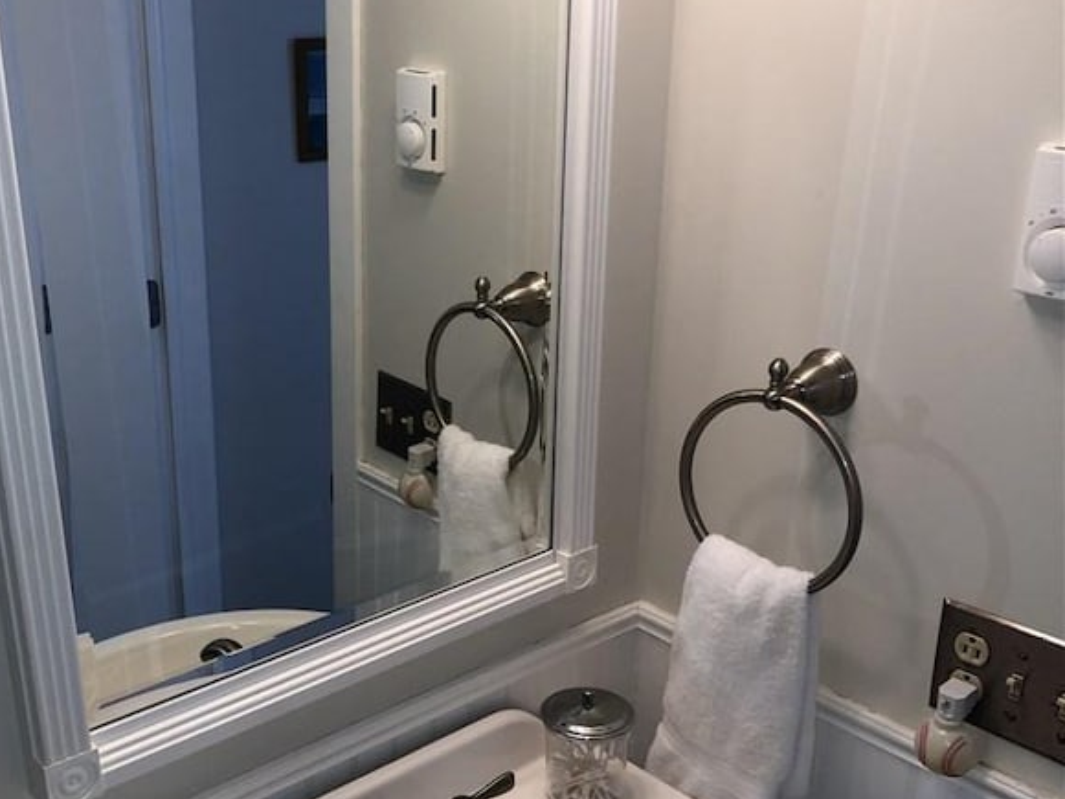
the towel ring at pixel (x=810, y=406) end-to-end length	0.18 m.
range the towel ring at pixel (x=810, y=406) to the white hand towel at pixel (x=740, y=693)	0.23 m.
the glass jar with lid at pixel (x=586, y=748) distance from lens	1.50 m.
